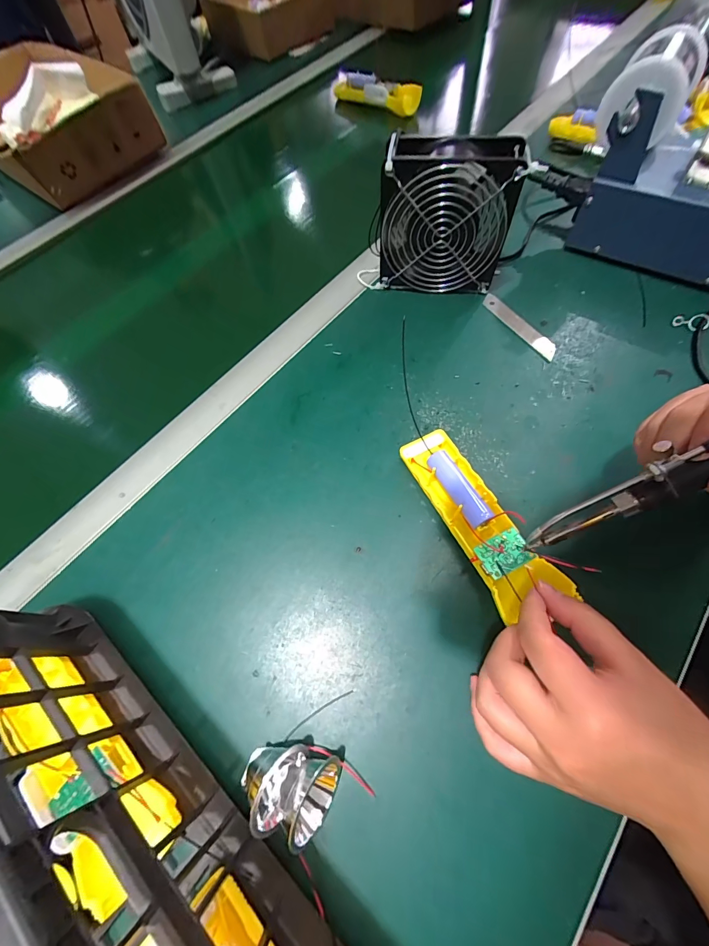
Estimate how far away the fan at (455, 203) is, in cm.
35.1
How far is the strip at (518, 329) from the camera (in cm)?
37.2
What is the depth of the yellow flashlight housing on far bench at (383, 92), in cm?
62.0
